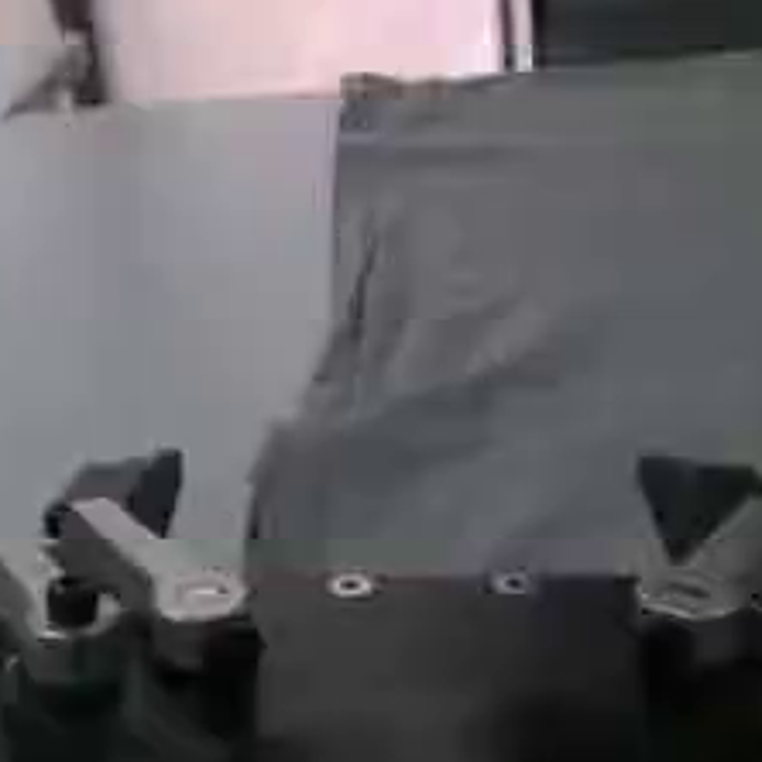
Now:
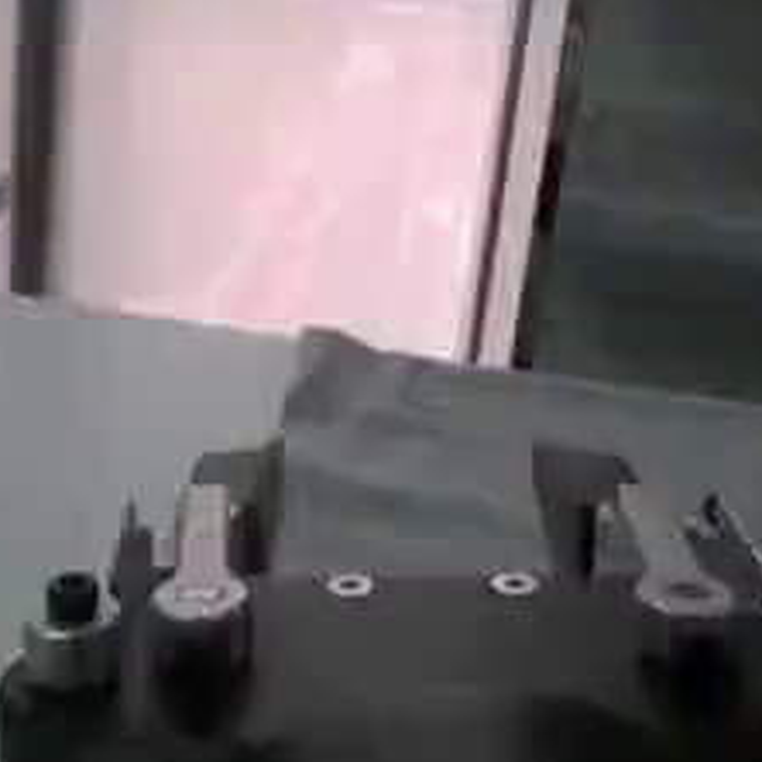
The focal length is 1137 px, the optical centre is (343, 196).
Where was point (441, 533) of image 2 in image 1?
[466, 170]
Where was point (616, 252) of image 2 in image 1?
[615, 7]
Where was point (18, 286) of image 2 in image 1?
hidden
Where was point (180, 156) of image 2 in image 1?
[213, 30]
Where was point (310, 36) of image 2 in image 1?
out of view
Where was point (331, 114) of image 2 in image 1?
out of view
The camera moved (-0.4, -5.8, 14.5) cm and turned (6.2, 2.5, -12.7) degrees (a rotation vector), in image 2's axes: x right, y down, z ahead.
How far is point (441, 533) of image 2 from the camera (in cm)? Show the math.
Same point in image 1: (466, 170)
Lens distortion: small
Corrected for the turn = (466, 170) rotated by (-6.2, -2.5, 12.7) degrees = (406, 314)
Shift in y = 314 - 533 = -219 px
Pixels from centre = 314 - 196 = 118 px
Depth = (focal length * move down - pixels from centre * move ahead) / shift = (1137 * (-5.8) - 118 * 14.5) / (-219) = (-6594.6 - 1711) / (-219) = -8305.6 / (-219) = 37.9 cm
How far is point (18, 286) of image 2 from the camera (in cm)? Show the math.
Same point in image 1: hidden, so can't triangulate
Depth ~ 177.5 cm
